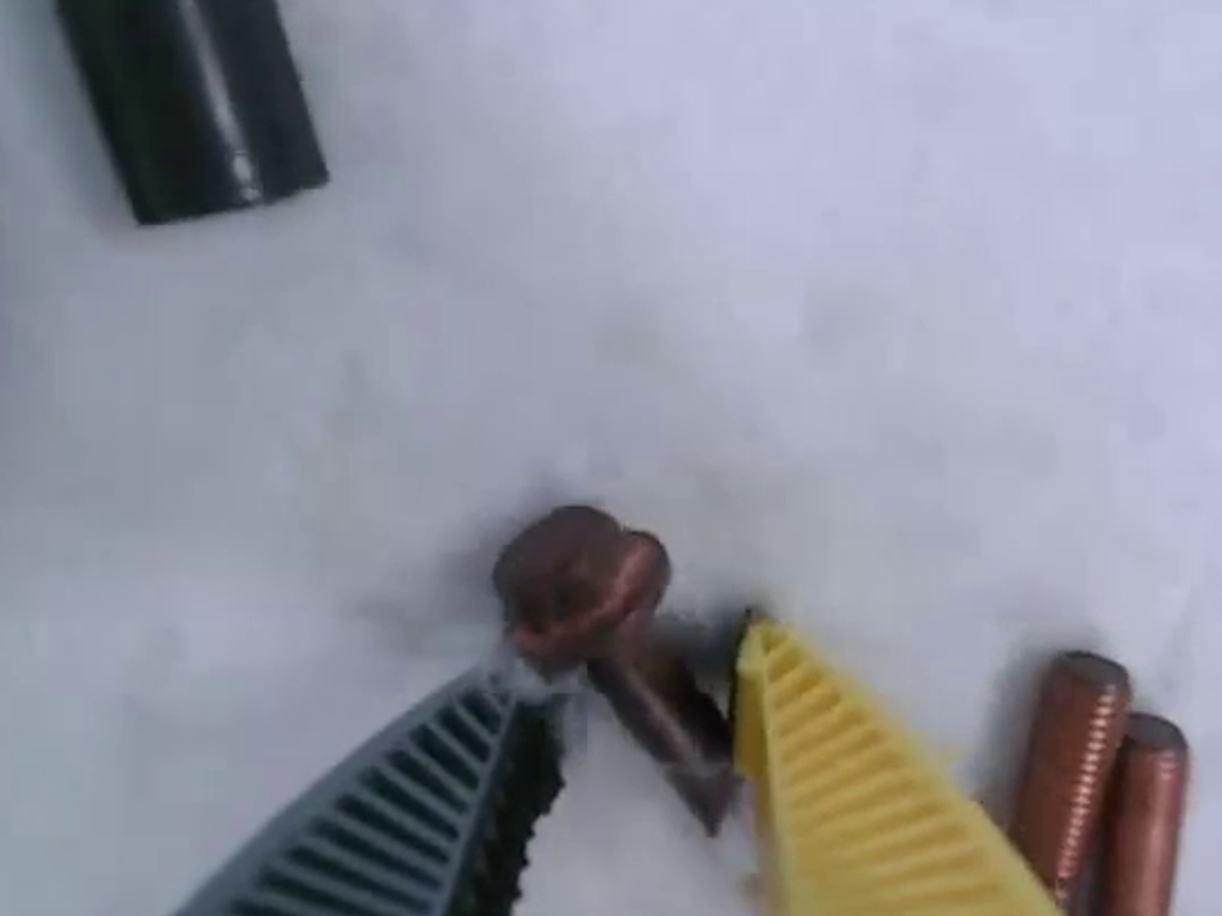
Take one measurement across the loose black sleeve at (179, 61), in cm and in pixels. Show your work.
True size ≈ 1.8 cm
Edges: (86, 90), (284, 30)
Size in the image = √((284 - 86)² + (90 - 30)²) = 207 px
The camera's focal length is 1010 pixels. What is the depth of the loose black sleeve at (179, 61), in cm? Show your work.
Distance = focal length × true size / size in the image = 1010 × 1.8 / 207 = 8.8 cm
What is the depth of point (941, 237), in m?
0.115
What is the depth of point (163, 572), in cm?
12.1
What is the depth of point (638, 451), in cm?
12.0
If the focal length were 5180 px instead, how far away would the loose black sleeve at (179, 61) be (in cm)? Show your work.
Distance = focal length × true size / size in the image = 5180 × 1.8 / 207 = 45.0 cm
